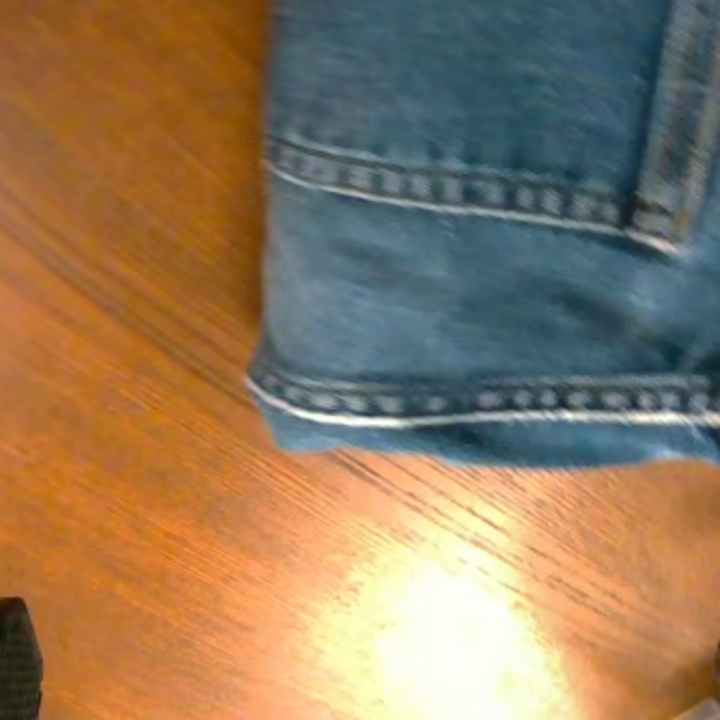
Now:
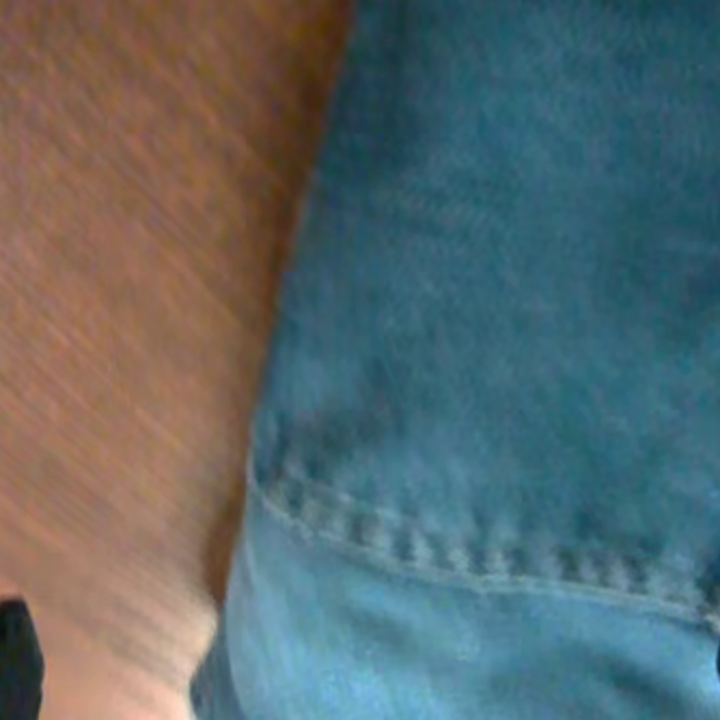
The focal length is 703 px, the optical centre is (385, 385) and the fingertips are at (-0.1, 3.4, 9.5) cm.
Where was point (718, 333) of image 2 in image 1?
out of view
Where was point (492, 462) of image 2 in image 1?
[433, 100]
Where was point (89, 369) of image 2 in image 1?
[144, 121]
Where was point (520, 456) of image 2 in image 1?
[455, 95]
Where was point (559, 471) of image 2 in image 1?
[489, 110]
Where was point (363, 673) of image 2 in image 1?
[364, 301]
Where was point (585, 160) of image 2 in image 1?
out of view
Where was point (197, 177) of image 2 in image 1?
out of view
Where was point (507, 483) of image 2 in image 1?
[448, 119]
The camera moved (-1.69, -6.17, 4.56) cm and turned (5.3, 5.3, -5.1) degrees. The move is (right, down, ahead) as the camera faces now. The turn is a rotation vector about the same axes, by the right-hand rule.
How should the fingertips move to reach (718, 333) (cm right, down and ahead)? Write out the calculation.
Same point in image 1: out of view, so can't triangulate
Depth by eye ≈ 11.2 cm
Right of the camera = (x - centre x) * depth / focal length = (718 - 385) * 11.2 / 703 = 5.3 cm
Down from the camera = (y - centre y) * depth / focal length = (333 - 385) * 11.2 / 703 = -0.8 cm
From the fingertips = (right, down, depth) - fingertips = (5.3, -0.8, 11.2) - (-0.1, 3.4, 9.5) = (5.4, -4.2, 1.7) cm
Is that point where the fingertips would close? no
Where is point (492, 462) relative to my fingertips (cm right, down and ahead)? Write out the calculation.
Same point in image 1: (433, 100)
Lens distortion: small
With the camera's turn undone = (433, 100) rotated by (-5.3, -5.3, 5.1) degrees = (389, 176)
Shift in y = 176 - 462 = -286 px
Pixels from centre = 176 - 385 = -209 px
Depth = (focal length * move down - pixels from centre * move ahead) / shift = (703 * (-6.17) - (-209) * 4.56) / (-286) = (-4337.51 - (-953.04)) / (-286) = -3384.47 / (-286) = 11.8 cm
Right of the camera = (x - centre x) * depth / focal length = (492 - 385) * 11.8 / 703 = 1.8 cm
Down from the camera = (y - centre y) * depth / focal length = (462 - 385) * 11.8 / 703 = 1.3 cm
From the fingertips = (right, down, depth) - fingertips = (1.8, 1.3, 11.8) - (-0.1, 3.4, 9.5) = (1.9, -2.1, 2.3) cm
Is that point where the fingertips would close? no
